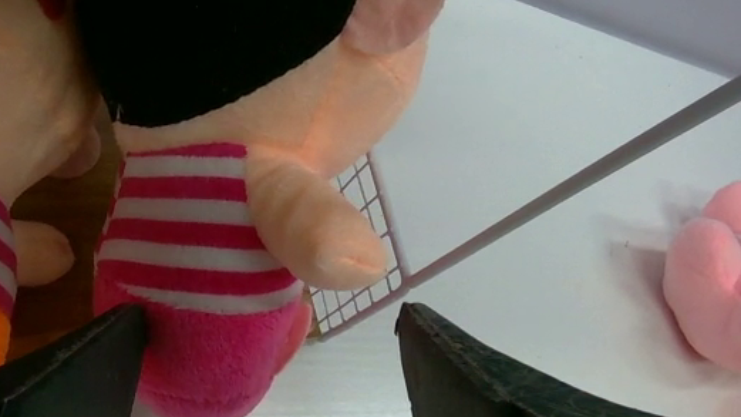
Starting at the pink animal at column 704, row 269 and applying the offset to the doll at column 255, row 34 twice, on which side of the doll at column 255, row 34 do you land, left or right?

Left.

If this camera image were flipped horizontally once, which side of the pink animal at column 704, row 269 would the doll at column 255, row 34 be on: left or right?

Right.

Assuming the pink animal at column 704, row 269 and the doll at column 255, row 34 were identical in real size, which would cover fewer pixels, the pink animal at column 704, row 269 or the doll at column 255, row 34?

The pink animal.

